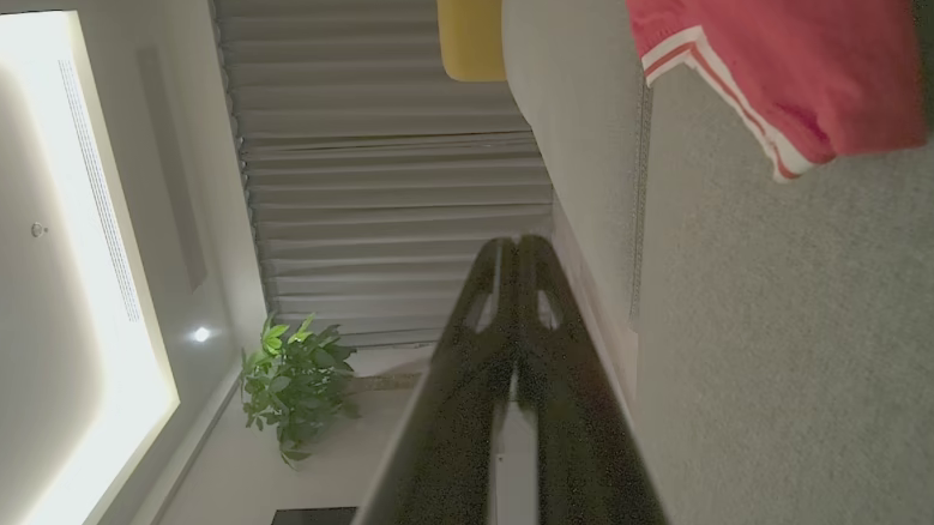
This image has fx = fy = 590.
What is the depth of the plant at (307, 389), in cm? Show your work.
True size ≈ 59.9 cm
Endpoints: (243, 395), (348, 386)
Size in the image = √((348 − 243)² + (395 − 386)²) = 105 px
Distance from the camera = focal length × true size ÷ size in the image = 590 × 59.9 ÷ 105 = 336.6 cm
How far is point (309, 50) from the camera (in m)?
3.58
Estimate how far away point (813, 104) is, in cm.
15.4
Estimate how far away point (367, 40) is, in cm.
356.8
